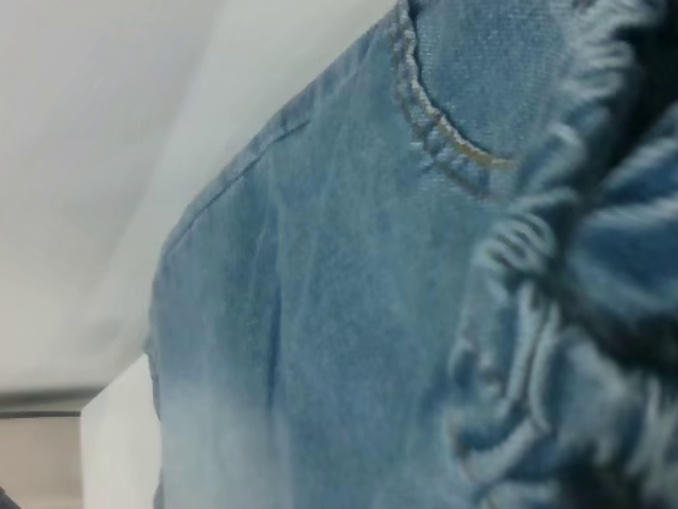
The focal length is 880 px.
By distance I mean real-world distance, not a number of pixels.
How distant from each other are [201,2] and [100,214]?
9.72 inches

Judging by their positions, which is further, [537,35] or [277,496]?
[277,496]

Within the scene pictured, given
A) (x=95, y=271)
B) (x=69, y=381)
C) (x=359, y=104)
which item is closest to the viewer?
(x=359, y=104)

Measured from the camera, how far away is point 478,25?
8.75 inches

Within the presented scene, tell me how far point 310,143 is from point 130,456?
51.7 centimetres

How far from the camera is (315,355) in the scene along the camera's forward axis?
0.31m

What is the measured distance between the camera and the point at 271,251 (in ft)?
1.14

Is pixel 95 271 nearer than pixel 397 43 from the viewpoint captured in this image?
No

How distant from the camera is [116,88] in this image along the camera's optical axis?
1.429 feet

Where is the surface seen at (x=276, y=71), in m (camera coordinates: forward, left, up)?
(0.427, 0.030, 0.088)

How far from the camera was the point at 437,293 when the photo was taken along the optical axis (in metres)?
0.24

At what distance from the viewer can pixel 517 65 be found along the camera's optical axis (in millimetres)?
210

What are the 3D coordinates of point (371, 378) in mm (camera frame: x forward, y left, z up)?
(275, -10, -39)

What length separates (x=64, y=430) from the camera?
1082 mm

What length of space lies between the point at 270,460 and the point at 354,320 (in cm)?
9.1

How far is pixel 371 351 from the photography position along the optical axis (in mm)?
276

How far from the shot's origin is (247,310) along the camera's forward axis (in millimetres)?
367

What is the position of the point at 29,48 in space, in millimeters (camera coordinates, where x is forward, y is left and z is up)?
(391, 132, 88)

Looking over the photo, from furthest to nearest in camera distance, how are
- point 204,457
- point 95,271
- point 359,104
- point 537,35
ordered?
point 95,271 → point 204,457 → point 359,104 → point 537,35

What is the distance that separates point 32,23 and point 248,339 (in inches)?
6.16

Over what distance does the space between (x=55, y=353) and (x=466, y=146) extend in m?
0.73

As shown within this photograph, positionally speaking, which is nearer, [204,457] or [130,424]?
[204,457]

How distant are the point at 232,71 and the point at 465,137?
0.726ft
